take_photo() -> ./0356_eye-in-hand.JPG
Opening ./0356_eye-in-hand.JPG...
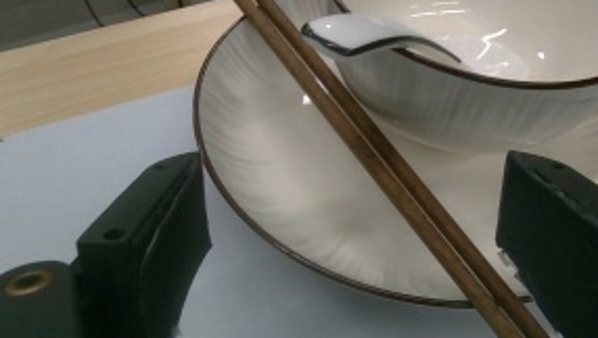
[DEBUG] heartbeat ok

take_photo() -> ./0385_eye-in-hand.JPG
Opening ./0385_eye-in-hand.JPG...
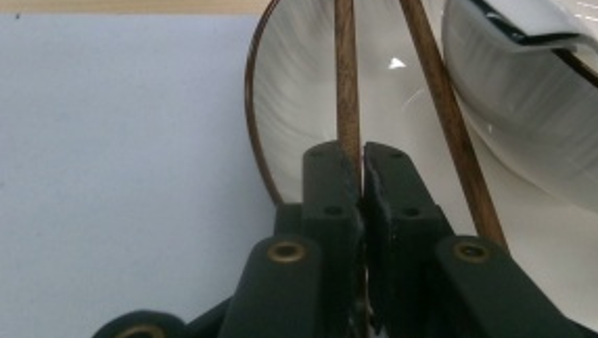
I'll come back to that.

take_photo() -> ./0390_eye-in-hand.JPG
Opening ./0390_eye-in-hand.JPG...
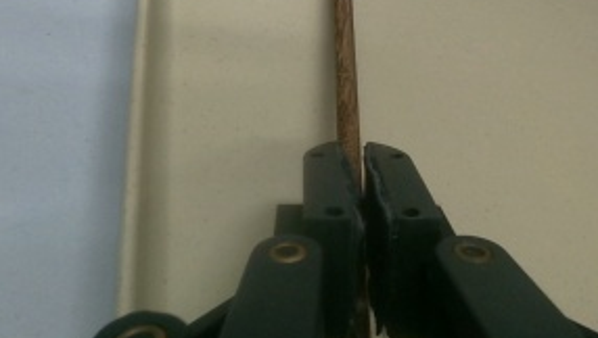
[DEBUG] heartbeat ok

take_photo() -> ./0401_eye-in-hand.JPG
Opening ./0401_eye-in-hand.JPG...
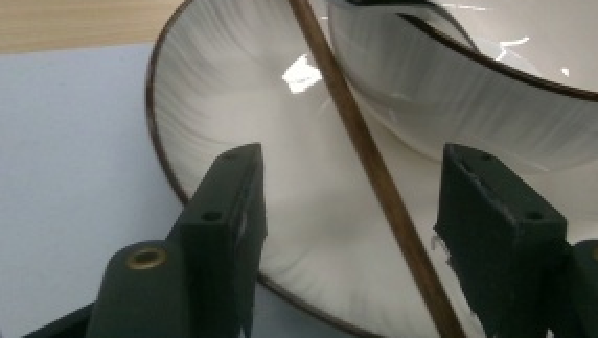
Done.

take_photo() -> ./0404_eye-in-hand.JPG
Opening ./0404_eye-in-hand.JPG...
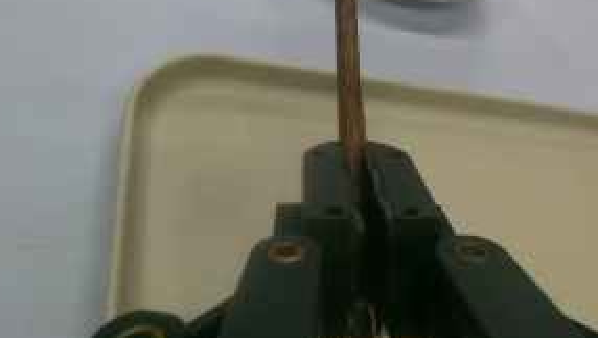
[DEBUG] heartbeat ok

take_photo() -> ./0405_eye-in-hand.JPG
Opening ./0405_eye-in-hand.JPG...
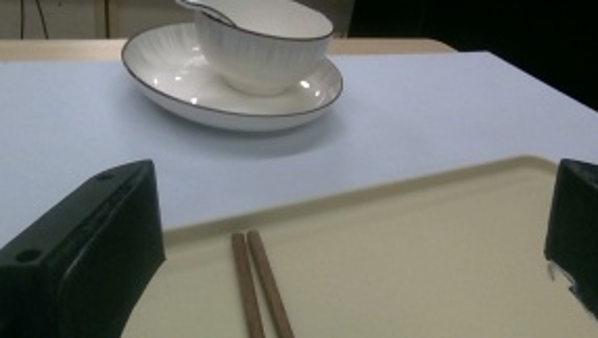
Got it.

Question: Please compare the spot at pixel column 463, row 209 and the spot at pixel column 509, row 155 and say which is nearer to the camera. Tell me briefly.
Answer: The nearer one is the spot at pixel column 463, row 209.

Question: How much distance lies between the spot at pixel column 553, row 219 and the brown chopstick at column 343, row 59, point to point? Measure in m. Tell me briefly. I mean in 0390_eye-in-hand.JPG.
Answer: About 0.089 m, straight-line.

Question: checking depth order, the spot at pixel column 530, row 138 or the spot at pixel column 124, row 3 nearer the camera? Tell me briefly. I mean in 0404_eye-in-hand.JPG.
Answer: Pretty sure it's the spot at pixel column 124, row 3.

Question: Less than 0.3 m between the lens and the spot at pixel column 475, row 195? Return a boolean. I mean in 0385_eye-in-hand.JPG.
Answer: True

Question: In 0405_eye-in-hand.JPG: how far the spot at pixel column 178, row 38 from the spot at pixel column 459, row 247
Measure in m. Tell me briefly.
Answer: My estimate is 0.303 m.

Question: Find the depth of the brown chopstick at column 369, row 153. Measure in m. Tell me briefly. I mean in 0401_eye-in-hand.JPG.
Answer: The camera is 0.125 m from the brown chopstick at column 369, row 153.

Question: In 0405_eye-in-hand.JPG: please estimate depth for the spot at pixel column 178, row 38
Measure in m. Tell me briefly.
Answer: 0.417 m.

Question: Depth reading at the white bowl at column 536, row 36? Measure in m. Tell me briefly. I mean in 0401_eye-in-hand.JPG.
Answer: 0.167 m from the camera.

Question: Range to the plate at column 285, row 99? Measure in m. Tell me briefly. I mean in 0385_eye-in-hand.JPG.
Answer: It's roughly 0.145 m from the lens.

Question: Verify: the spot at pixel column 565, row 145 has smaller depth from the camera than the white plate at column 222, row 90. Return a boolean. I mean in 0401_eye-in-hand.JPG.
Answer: True

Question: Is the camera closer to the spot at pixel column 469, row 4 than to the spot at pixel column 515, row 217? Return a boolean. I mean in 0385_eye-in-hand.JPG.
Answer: True

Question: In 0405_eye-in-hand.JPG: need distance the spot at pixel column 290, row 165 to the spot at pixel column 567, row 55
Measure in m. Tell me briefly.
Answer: About 0.927 m.

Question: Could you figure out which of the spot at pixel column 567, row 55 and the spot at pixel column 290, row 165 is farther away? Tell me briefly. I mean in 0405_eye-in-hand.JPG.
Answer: The spot at pixel column 567, row 55 sits farther back.

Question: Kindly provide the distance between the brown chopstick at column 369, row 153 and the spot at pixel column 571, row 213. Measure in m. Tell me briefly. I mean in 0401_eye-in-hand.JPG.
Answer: About 0.084 m.

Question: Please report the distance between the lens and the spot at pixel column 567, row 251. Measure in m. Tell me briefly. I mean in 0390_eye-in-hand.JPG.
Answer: The camera is 0.147 m from the spot at pixel column 567, row 251.

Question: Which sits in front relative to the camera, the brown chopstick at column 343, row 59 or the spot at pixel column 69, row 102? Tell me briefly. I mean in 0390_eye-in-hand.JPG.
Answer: I'd say the spot at pixel column 69, row 102.

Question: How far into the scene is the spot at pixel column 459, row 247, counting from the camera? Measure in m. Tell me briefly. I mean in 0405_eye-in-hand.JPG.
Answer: 0.282 m, roughly.

